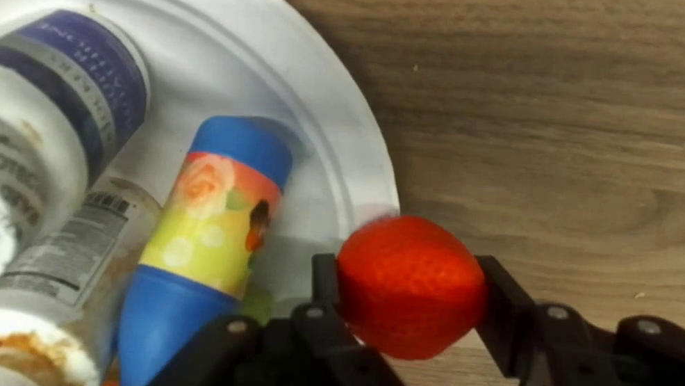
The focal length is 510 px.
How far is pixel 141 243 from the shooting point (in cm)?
16.6

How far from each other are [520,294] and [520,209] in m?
0.064

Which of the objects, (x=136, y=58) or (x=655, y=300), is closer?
(x=136, y=58)

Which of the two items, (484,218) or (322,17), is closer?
(322,17)

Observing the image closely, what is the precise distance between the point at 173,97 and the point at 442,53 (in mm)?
89

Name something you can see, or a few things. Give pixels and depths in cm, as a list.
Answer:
- round red-orange toy [410, 304]: 14.9 cm
- blue-labelled bottle [67, 83]: 11.9 cm
- slanting blue-and-yellow container [214, 222]: 14.2 cm

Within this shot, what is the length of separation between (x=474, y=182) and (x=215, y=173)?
9.6 cm

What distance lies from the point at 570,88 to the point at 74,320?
0.166 metres

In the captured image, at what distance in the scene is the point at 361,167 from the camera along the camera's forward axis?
0.530 feet

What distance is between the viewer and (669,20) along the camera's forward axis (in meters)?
0.166

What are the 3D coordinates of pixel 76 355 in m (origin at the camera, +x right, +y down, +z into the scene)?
(-0.068, 0.041, 0.124)

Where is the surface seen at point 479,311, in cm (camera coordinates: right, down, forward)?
(4.0, 3.5, 15.2)

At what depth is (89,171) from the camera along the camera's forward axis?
0.405 ft

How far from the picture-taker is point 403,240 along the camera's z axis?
156 millimetres

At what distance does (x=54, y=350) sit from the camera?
0.400ft

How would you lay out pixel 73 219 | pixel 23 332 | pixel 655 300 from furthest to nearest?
pixel 655 300
pixel 73 219
pixel 23 332

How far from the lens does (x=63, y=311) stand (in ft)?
0.413

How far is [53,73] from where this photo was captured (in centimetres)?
11.7
